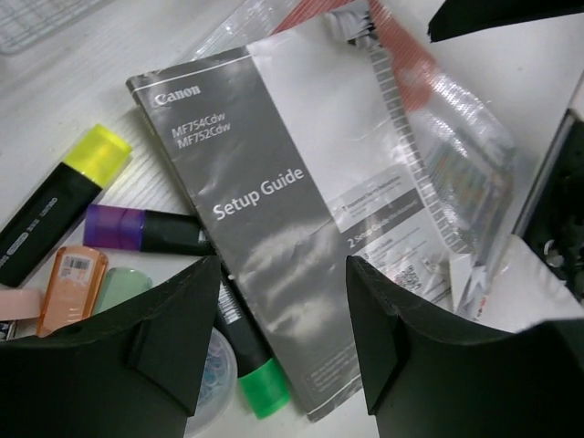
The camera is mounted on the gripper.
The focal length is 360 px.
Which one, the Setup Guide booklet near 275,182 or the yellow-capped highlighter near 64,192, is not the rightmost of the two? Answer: The yellow-capped highlighter
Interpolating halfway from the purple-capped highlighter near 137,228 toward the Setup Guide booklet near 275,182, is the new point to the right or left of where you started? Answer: Right
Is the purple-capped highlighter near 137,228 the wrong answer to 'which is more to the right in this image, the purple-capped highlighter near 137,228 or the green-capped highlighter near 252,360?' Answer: Yes
